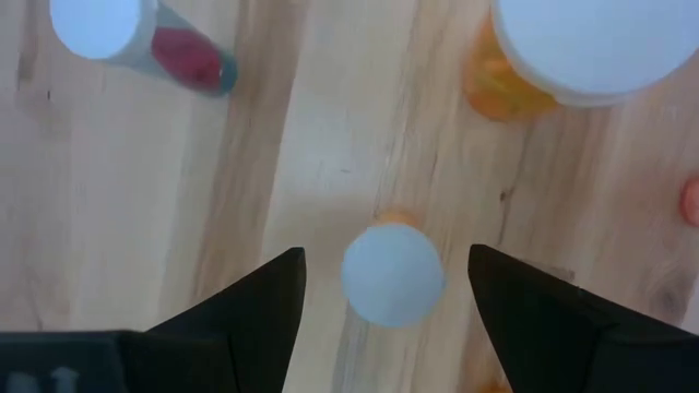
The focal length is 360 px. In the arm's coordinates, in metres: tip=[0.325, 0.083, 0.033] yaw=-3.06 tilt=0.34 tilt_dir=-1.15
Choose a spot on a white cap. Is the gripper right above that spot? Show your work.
White cap: at (394, 272)
Spot straight below the gripper: (385, 261)
Offset right in the picture ≈ 0.002 m
Offset up in the picture ≈ 0.001 m
Picture right, in the arm's axes = (cos(yaw), sin(yaw)) = (cos(-3.06), sin(-3.06)) = (-0.997, -0.082)
Picture up, in the arm's axes = (-sin(yaw), cos(yaw)) = (0.082, -0.997)
Move = offset right × picture right + offset up × picture up = 0.002 × (-0.997, -0.082) + 0.001 × (0.082, -0.997) = (-0.002, -0.001) m
Target = tip + move = (0.325, 0.083) + (-0.002, -0.001) = (0.323, 0.082) m
Distance to move = √((-0.002)² + (-0.001)²) = 0.002 m
Lined up (within 0.02 m)? 0.002 < 0.02, so yes
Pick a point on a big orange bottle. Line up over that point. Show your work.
Big orange bottle: at (578, 44)
Spot straight below the gripper: (385, 261)
Offset right in the picture ≈ 0.043 m
Offset up in the picture ≈ 0.054 m
Picture right, in the arm's axes = (cos(yaw), sin(yaw)) = (cos(-3.06), sin(-3.06)) = (-0.997, -0.082)
Picture up, in the arm's axes = (-sin(yaw), cos(yaw)) = (0.082, -0.997)
Move = offset right × picture right + offset up × picture up = 0.043 × (-0.997, -0.082) + 0.054 × (0.082, -0.997) = (-0.038, -0.057) m
Target = tip + move = (0.325, 0.083) + (-0.038, -0.057) = (0.287, 0.026) m
Distance to move = √((-0.038)² + (-0.057)²) = 0.069 m
Lined up before the move (within 0.02 m)? 0.069 ≥ 0.02, so no
